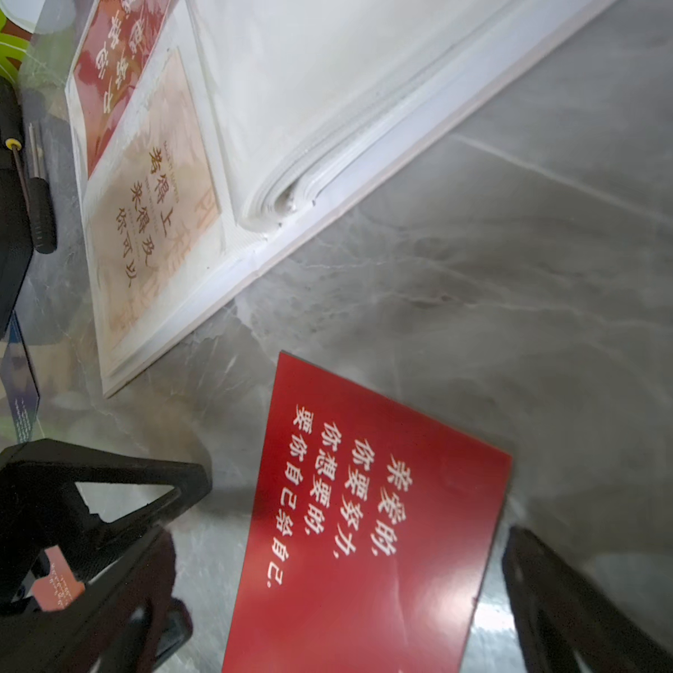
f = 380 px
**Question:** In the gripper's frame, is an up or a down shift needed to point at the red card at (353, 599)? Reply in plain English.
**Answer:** To aim directly at the red card at (353, 599), the end effector must shift, in its own frame, down.

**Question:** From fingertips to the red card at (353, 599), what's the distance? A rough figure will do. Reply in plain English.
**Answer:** The distance separating the red card at (353, 599) from the fingertips is 5 cm.

